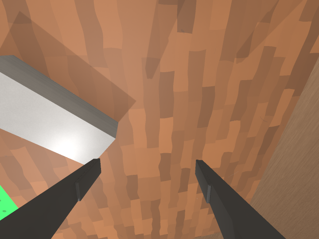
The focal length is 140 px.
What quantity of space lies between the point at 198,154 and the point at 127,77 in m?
0.15

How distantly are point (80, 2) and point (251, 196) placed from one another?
425 mm

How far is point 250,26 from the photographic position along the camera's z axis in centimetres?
14.7

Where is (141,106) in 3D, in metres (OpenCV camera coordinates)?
(-0.021, -0.015, 0.166)

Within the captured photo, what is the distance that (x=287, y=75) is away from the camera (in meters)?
0.18

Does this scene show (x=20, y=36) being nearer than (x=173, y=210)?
Yes

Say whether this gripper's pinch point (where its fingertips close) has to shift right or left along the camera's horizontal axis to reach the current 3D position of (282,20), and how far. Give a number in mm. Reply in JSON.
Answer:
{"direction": "right", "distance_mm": 142}

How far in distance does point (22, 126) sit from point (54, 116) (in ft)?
0.09

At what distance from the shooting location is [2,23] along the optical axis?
112 millimetres

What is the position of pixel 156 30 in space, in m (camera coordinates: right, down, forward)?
(-0.003, -0.086, 0.133)

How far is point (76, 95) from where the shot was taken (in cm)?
14.6

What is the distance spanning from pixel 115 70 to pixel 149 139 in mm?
96

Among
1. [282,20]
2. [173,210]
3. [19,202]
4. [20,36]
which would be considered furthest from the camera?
[173,210]

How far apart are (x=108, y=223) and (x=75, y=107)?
240 mm

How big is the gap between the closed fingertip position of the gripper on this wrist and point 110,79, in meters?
0.10

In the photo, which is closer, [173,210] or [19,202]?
[19,202]

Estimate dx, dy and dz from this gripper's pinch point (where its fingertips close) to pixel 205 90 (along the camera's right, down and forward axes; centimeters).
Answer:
(6.6, -7.2, 6.4)

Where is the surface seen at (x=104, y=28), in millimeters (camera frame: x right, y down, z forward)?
(-50, -82, 125)

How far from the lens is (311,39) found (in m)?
0.17

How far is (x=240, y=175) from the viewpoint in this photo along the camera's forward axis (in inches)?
10.42

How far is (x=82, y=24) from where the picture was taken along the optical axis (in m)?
0.12

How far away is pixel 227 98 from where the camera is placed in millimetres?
182

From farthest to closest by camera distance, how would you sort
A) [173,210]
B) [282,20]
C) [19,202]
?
[173,210], [19,202], [282,20]

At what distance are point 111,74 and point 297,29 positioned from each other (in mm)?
215

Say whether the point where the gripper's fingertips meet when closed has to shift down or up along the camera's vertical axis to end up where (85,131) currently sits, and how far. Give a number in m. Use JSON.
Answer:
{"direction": "up", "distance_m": 0.025}

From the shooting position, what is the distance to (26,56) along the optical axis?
124 millimetres

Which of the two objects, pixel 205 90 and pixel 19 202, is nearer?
pixel 205 90
